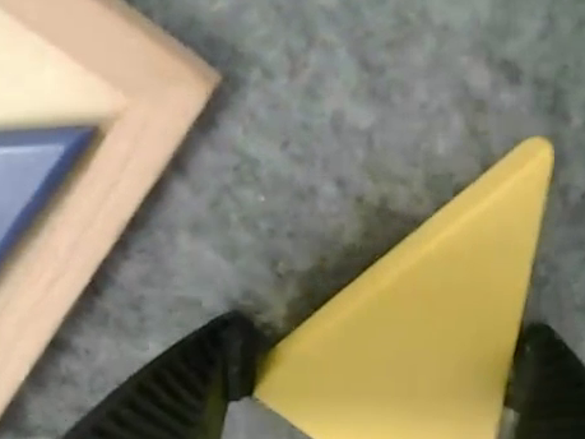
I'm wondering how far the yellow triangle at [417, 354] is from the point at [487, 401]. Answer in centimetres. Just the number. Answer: 1.8
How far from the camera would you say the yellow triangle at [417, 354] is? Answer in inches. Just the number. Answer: 4.3
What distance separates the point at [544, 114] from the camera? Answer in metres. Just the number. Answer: 0.097
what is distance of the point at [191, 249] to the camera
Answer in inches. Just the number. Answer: 4.2
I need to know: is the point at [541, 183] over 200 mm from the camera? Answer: No
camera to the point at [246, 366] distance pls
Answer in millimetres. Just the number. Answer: 110
